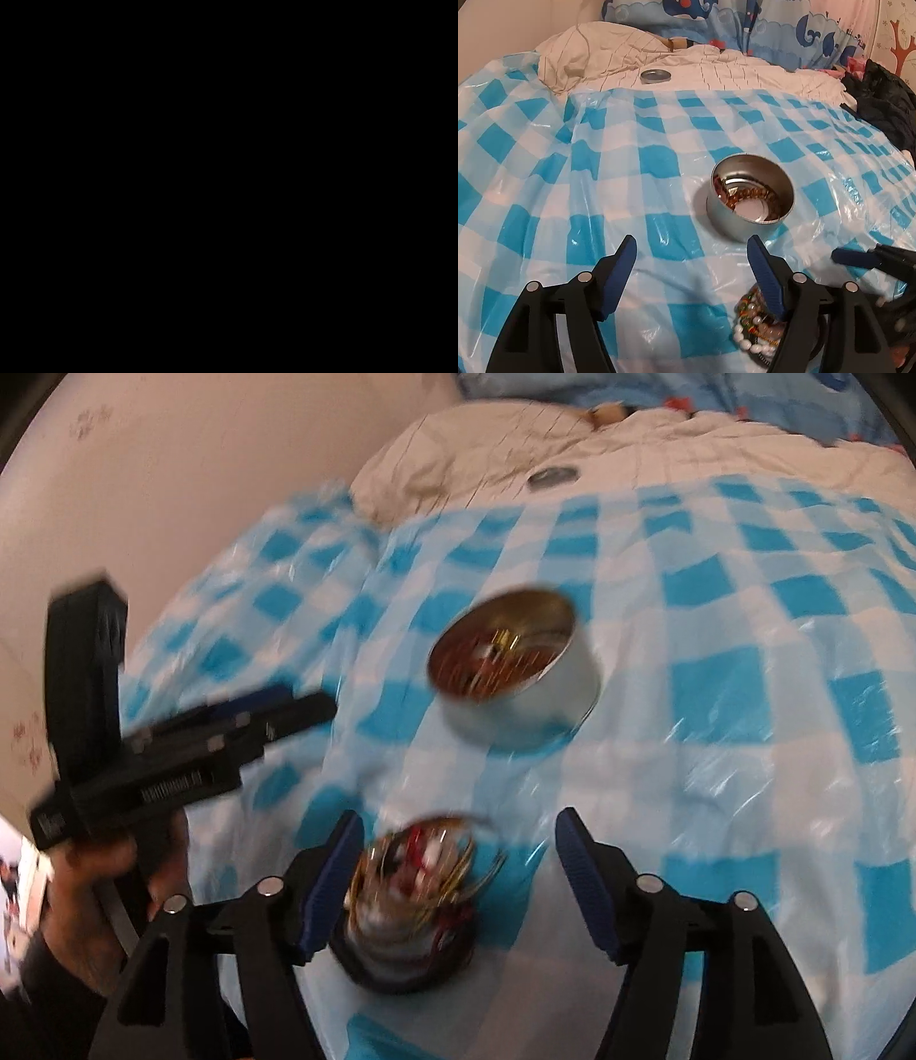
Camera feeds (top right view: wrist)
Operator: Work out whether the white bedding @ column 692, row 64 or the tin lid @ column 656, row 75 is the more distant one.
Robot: the white bedding
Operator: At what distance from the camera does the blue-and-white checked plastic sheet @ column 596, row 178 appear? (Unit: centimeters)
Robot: 23.0 centimeters
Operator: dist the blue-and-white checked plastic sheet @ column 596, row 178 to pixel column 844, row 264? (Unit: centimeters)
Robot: 30.4 centimeters
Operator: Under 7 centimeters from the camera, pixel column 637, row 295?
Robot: no
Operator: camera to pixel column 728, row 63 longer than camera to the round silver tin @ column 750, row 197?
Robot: yes
